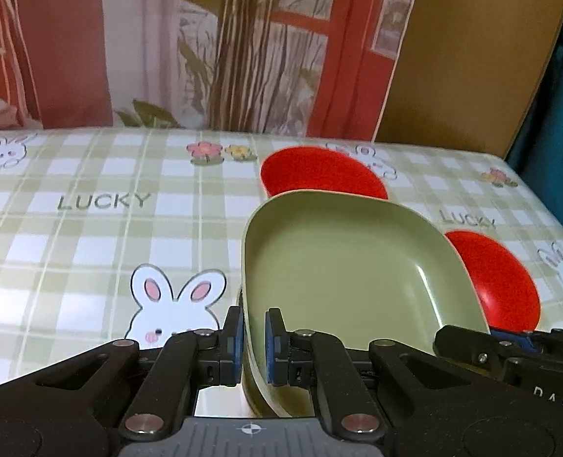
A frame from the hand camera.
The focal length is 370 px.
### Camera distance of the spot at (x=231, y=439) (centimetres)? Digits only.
5.6

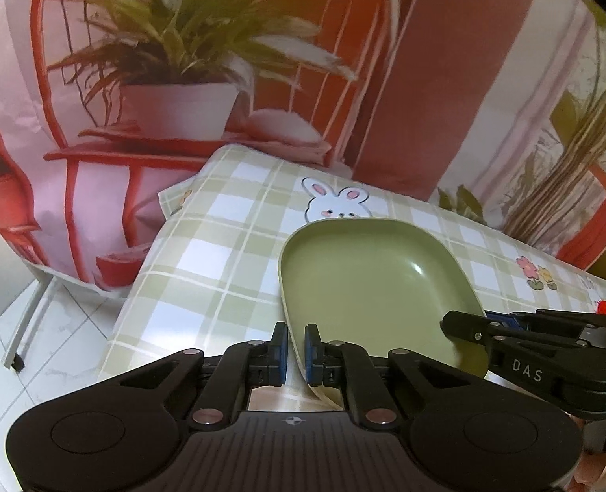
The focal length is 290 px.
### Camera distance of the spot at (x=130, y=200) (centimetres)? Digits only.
37.5

